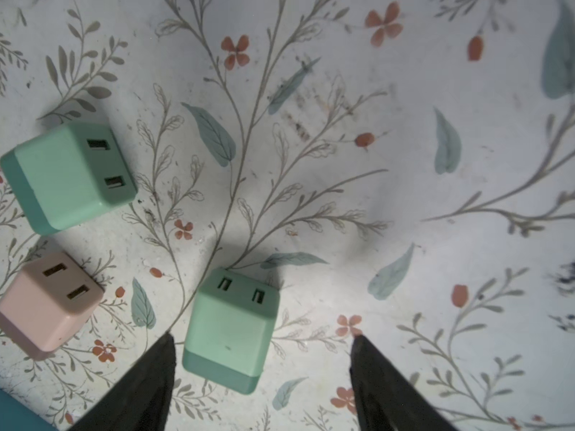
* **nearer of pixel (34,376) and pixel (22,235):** Pixel (22,235)
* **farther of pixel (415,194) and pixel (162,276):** Pixel (162,276)
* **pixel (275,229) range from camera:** 12.6 centimetres
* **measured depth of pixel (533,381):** 13.5 centimetres
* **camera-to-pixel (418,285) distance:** 12.7 centimetres
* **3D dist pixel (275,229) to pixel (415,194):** 6.7 centimetres
